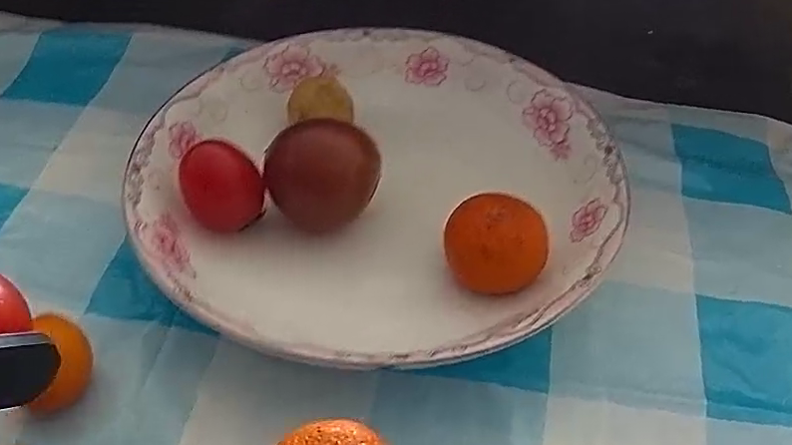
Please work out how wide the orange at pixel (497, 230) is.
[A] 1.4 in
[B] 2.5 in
A
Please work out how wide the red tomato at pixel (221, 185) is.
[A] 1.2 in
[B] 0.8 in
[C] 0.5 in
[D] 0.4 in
A
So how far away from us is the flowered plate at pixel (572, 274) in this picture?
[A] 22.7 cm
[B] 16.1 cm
A
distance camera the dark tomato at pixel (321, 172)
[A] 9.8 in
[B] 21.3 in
A
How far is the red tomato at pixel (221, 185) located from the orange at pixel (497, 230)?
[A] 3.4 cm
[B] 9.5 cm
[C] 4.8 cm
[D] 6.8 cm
B
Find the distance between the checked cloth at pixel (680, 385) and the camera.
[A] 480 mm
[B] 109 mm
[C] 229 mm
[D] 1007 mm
C
